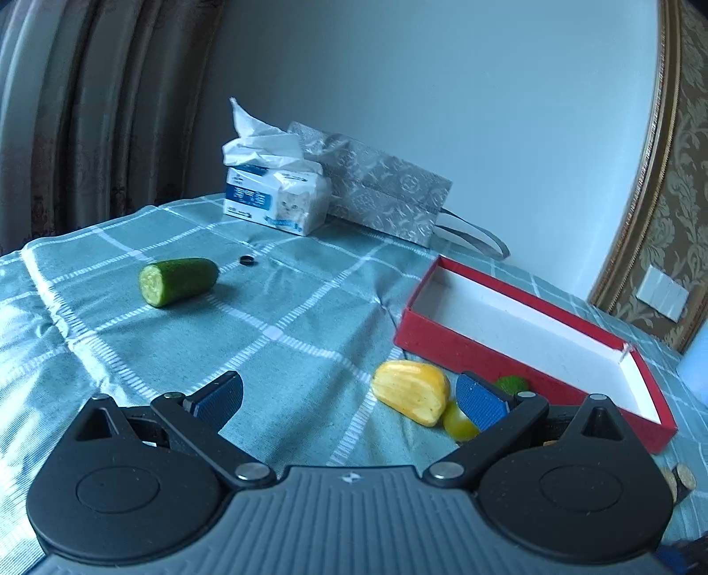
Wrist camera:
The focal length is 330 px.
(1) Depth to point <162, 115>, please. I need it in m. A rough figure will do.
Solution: Point <162, 115> sits about 0.70 m away.
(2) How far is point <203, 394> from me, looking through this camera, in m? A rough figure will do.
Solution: Its depth is about 0.11 m.
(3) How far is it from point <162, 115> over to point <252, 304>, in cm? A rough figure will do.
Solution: roughly 79 cm
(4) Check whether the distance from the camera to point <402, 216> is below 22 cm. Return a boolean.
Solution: False
